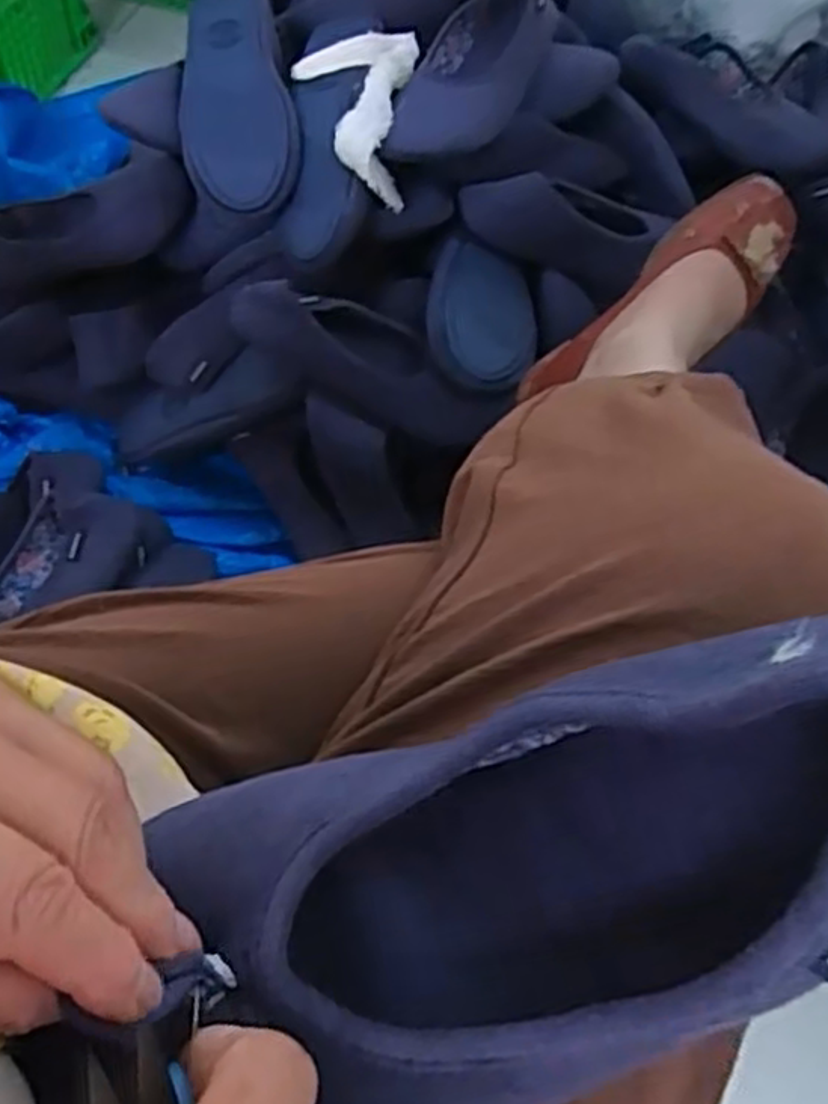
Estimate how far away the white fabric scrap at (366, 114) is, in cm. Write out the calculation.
Opposite edges: (396, 32), (396, 213)
Real size ≈ 15.9 cm
Apparent size = 213 - 32 = 181 px
Focal length ≈ 930 px
Depth = focal length × real size / apparent size = 930 × 15.9 / 181 = 81.7 cm
